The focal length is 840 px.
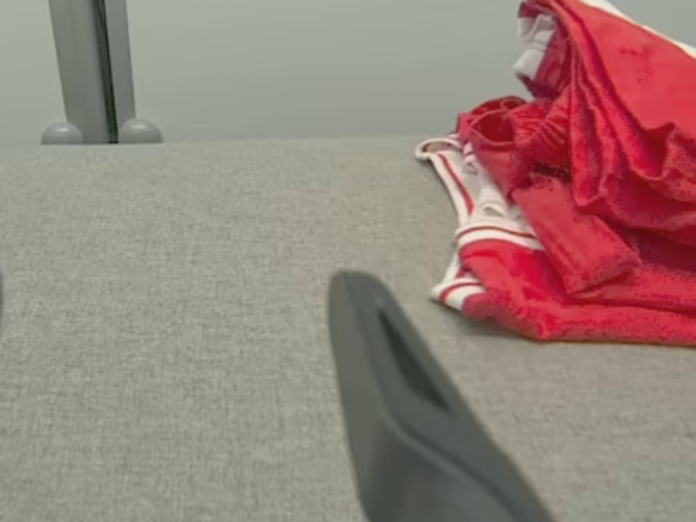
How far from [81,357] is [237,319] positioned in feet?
0.192

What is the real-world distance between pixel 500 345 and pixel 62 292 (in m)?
0.160

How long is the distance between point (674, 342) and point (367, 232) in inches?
4.71

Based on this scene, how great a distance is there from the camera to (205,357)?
283mm

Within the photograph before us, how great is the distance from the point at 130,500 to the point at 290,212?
173 millimetres

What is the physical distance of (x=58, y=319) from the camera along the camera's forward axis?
0.294 metres

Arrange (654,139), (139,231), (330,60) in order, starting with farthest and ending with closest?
(330,60) > (139,231) > (654,139)

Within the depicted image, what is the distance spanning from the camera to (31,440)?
245mm

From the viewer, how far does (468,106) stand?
0.744 m

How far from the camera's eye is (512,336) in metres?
0.308

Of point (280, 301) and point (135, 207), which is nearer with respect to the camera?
point (280, 301)

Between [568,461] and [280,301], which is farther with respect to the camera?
[280,301]

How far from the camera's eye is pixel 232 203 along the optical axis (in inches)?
14.88

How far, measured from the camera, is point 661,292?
312 mm

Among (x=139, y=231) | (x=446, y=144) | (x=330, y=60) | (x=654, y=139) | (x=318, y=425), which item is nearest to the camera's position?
(x=318, y=425)

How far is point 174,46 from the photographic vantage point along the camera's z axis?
68.9cm

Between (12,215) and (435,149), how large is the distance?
0.214 metres

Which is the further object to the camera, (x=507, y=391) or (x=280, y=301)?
(x=280, y=301)

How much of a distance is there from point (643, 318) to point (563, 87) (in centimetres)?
9.9

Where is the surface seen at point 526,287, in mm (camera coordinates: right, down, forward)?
(61, 9, 317)

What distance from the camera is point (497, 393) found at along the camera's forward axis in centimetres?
28.4

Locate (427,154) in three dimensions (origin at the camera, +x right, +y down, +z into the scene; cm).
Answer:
(3.7, -5.4, 43.0)

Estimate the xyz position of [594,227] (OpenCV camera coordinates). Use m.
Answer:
(0.083, -0.012, 0.312)
